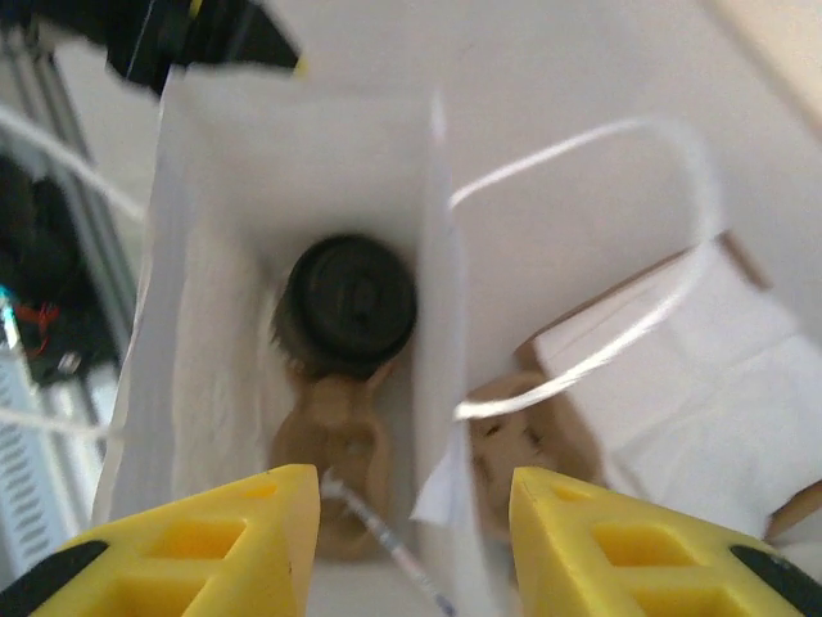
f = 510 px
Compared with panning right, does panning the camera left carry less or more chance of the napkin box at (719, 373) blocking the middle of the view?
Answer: less
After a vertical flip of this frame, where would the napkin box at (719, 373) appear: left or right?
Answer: right
